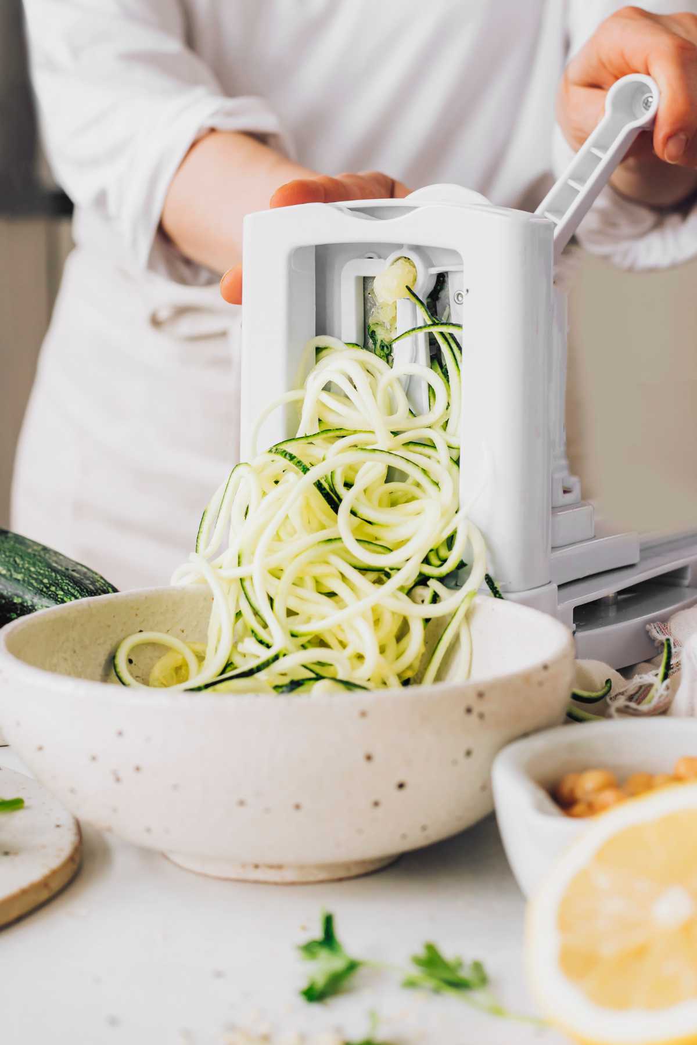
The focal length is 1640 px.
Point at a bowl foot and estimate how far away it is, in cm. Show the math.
Pixel: (279, 869)
Edges: (168, 859), (390, 863)
Apparent span = sqrt((390 - 168)^2 + (863 - 859)^2) = 222 px
Physical span ≈ 7.6 cm
Depth = focal length * physical span / apparent span = 1640 * 7.6 / 222 = 56.1 cm
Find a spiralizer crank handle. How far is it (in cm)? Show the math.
Pixel: (600, 155)
Edges: (554, 259), (648, 78)
Apparent span = sqrt((648 - 554)^2 + (259 - 78)^2) = 204 px
Physical span ≈ 8.9 cm
Depth = focal length * physical span / apparent span = 1640 * 8.9 / 204 = 71.5 cm
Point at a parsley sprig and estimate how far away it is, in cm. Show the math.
Pixel: (413, 978)
Edges: (300, 953), (538, 1020)
Apparent span = sqrt((538 - 300)^2 + (1020 - 953)^2) = 247 px
Physical span ≈ 7.6 cm
Depth = focal length * physical span / apparent span = 1640 * 7.6 / 247 = 50.5 cm
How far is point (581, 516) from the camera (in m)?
0.71
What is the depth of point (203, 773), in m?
0.52
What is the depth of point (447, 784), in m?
0.53
